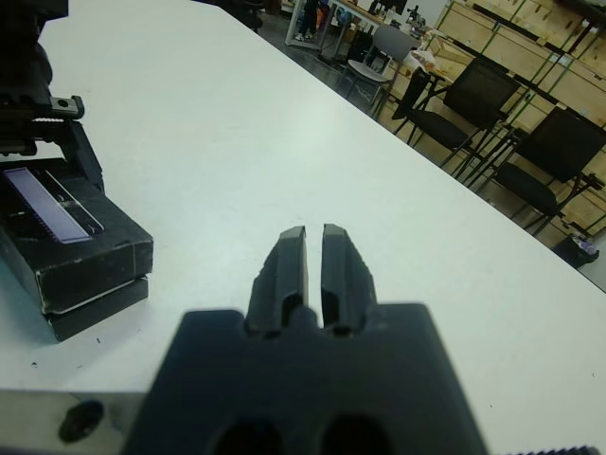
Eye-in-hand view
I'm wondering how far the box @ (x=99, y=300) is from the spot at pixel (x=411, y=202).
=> Close to 36 cm.
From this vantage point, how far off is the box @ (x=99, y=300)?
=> Maybe 15 cm.
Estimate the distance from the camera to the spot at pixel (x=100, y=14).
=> I'd estimate 45 cm.
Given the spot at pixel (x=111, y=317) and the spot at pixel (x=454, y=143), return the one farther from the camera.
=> Farther: the spot at pixel (x=454, y=143)
